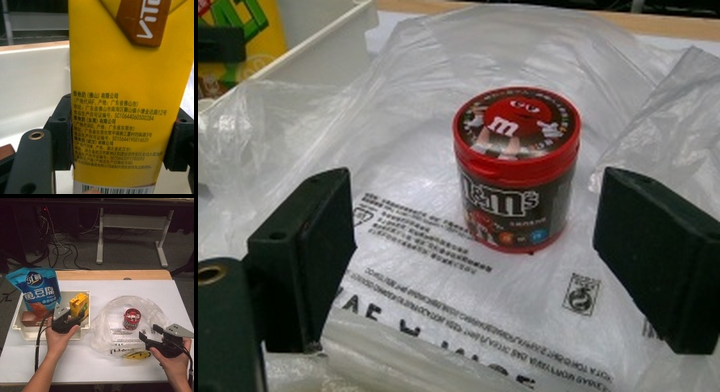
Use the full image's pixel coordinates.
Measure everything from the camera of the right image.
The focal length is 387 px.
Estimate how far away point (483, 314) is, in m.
0.202
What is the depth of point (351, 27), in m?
0.324
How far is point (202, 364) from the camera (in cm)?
4.8
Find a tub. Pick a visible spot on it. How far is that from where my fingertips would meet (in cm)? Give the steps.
Where the fingertips would meet: at (471, 201), depth: about 11.2 cm
Tub: at (516, 169), depth: about 17.7 cm
Ahead = object depth - fingertip depth = 17.7 - 11.2 = 6.5 cm
Right of the fingertips: about 2.6 cm
Down from the fingertips: about -1.1 cm
Straight-line distance = sqrt(ahead^2 + right^2 + down^2) = sqrt(6.5^2 + 2.6^2 + (-1.1)^2) = 7.1 cm
